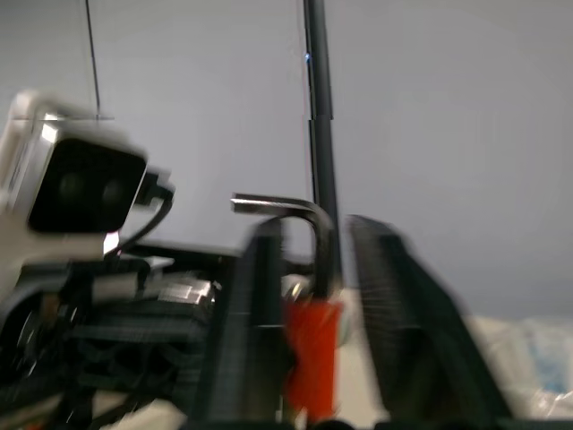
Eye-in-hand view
(1) distance camera point (338, 100)
In inches, please.
Solution: 33.1 inches
(2) distance camera point (338, 22)
In inches, please.
Solution: 32.3 inches
(3) distance camera point (54, 353)
In inches, please.
Solution: 4.1 inches
(4) distance camera point (432, 344)
In inches, please.
Solution: 2.4 inches
(5) distance camera point (76, 385)
In inches, please.
Solution: 4.1 inches
(6) distance camera point (445, 303)
In inches, please.
Solution: 2.7 inches
